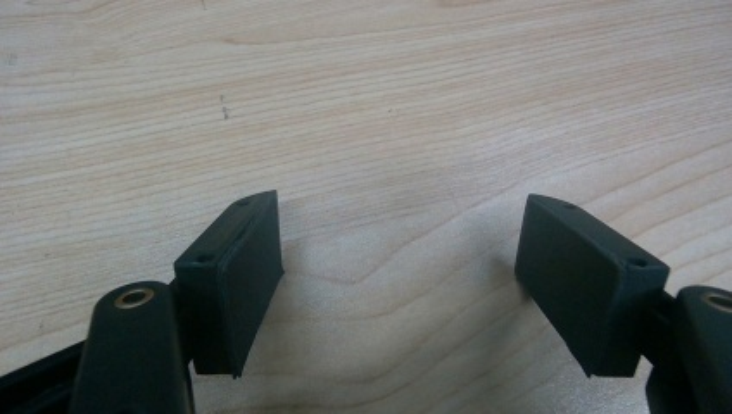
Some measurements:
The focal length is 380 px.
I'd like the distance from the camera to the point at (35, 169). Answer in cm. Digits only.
12

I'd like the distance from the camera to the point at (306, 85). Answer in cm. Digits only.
14

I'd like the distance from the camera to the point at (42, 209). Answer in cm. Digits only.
12

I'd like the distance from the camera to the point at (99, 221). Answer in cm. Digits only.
12

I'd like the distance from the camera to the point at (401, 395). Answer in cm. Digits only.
10

